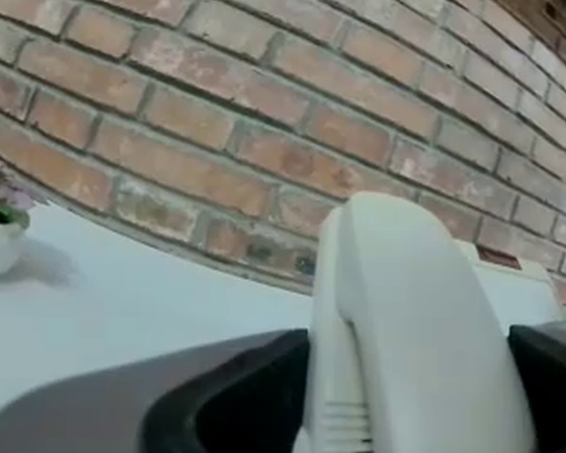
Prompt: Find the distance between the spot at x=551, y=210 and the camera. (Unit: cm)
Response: 34.5 centimeters.

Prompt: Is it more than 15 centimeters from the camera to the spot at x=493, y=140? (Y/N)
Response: Y.

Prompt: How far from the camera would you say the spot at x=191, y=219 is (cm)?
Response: 35.9 centimeters.

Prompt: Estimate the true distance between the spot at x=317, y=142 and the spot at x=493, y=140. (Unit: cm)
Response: 26.6 centimeters.

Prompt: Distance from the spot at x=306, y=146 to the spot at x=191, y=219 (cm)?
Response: 16.0 centimeters.

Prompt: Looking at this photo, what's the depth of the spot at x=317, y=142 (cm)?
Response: 33.9 centimeters.

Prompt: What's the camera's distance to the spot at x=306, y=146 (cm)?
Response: 34.0 centimeters.

